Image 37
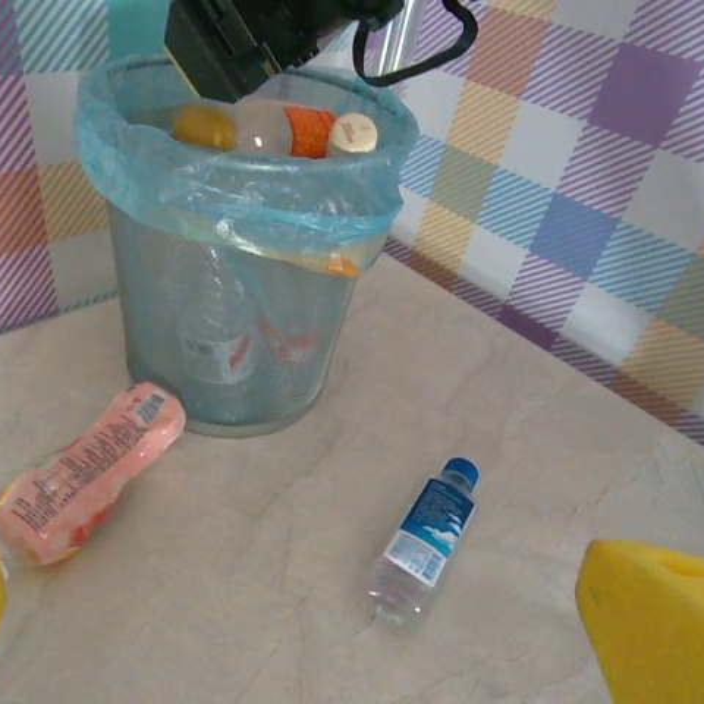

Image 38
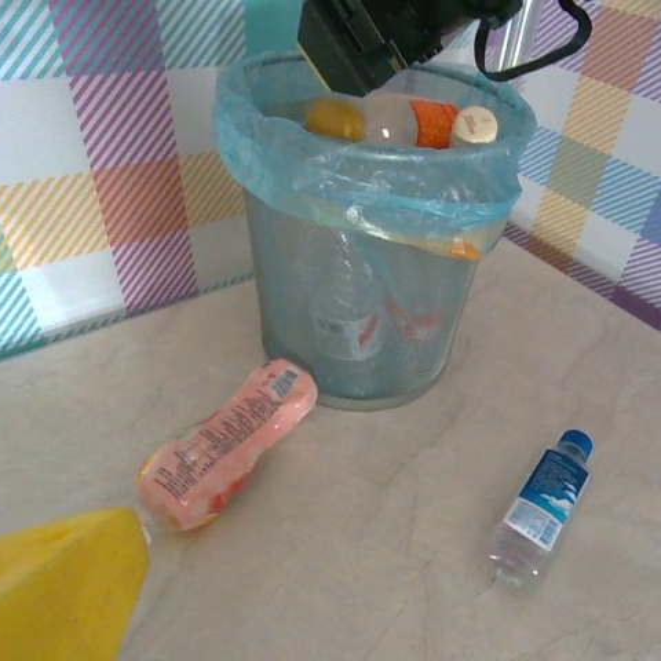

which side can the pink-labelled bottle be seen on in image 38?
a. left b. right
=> a
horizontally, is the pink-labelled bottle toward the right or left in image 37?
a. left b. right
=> a
